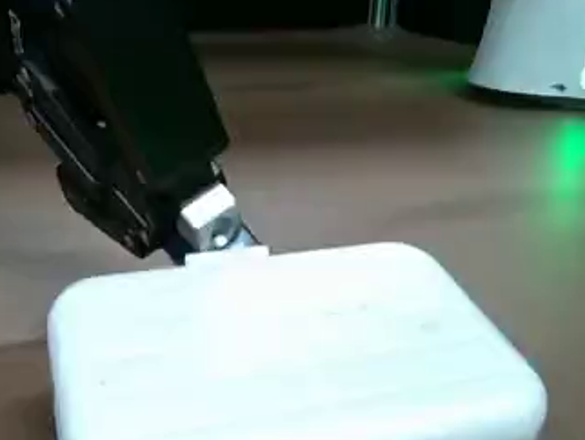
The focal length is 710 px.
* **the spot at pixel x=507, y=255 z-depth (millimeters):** 336
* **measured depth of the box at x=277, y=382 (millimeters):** 147
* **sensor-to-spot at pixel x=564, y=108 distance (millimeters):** 661
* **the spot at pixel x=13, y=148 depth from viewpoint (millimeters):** 494
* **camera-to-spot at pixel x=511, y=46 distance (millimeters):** 652
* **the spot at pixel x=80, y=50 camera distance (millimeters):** 172
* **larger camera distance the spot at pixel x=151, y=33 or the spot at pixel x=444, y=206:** spot at pixel x=444, y=206
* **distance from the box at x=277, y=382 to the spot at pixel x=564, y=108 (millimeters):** 582
